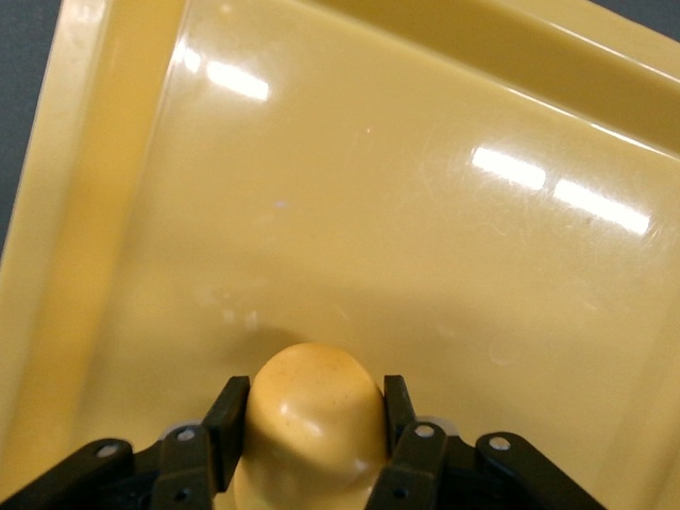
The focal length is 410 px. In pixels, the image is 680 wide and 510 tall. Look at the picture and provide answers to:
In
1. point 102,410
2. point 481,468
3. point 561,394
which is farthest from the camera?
point 561,394

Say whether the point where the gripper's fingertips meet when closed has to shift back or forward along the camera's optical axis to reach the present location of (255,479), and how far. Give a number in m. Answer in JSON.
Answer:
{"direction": "back", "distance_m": 0.036}

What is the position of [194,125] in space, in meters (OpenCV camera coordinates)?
(-0.058, -0.052, 0.160)

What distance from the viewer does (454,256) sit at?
18.0 cm

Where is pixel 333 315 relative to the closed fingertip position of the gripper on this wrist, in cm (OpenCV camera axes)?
(0.6, -3.9, 1.2)

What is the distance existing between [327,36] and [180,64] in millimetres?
58

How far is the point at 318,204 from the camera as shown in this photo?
17.0 centimetres

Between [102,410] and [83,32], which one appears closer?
[83,32]

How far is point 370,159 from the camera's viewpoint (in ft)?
0.558

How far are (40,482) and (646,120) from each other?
24.1cm

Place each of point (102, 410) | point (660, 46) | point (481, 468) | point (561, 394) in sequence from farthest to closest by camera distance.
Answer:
point (561, 394) > point (102, 410) > point (660, 46) > point (481, 468)

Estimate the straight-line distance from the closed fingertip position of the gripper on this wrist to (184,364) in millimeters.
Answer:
60

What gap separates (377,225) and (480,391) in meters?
0.092

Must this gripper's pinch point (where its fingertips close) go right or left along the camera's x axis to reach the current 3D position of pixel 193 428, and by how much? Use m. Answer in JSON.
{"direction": "left", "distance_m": 0.033}

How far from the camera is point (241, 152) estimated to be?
163mm

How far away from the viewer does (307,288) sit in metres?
0.173

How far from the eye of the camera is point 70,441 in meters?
0.169

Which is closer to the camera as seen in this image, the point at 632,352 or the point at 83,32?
the point at 83,32

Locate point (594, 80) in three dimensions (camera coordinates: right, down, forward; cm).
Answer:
(10.0, -7.2, 16.3)

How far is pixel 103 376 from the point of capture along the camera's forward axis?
0.169 meters

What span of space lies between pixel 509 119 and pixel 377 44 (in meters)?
0.064

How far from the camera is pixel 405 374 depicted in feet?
0.606

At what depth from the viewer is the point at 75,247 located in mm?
144

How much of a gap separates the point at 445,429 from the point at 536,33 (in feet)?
0.475

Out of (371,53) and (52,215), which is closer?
(52,215)

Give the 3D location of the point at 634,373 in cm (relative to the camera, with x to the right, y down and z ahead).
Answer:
(14.2, 5.6, 19.9)

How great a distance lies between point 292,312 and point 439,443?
3.31 inches
